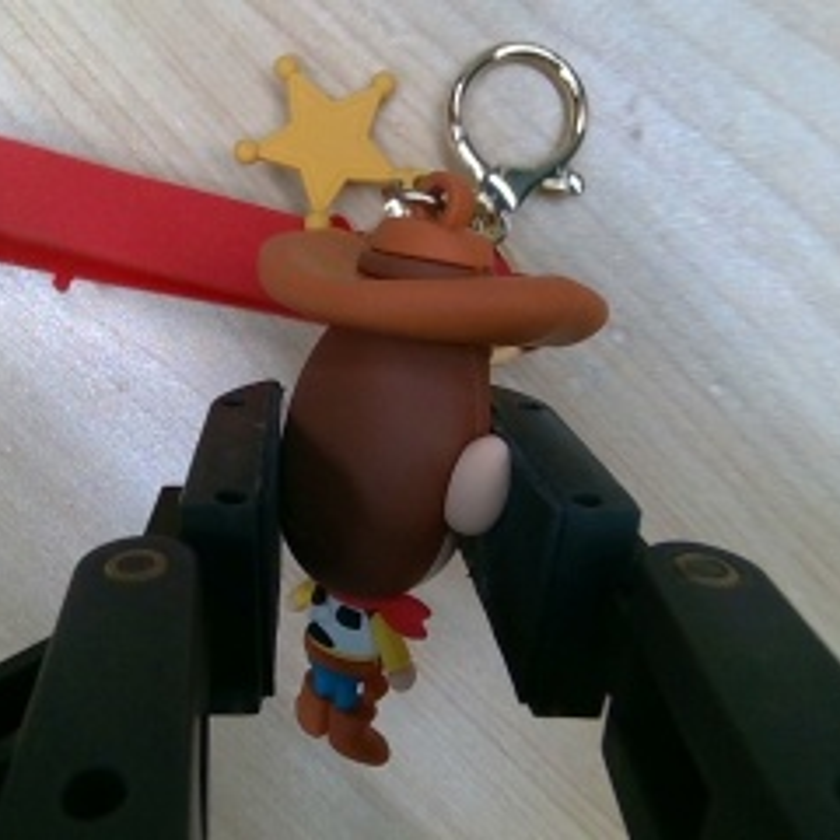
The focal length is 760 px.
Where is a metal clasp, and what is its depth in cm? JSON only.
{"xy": [505, 183], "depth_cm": 13.1}
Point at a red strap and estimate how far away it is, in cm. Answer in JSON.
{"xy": [8, 201], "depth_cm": 12.8}
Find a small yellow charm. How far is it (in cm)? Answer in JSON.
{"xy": [323, 148], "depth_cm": 13.0}
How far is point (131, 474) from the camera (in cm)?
14.7
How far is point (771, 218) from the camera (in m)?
0.131
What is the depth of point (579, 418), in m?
0.140
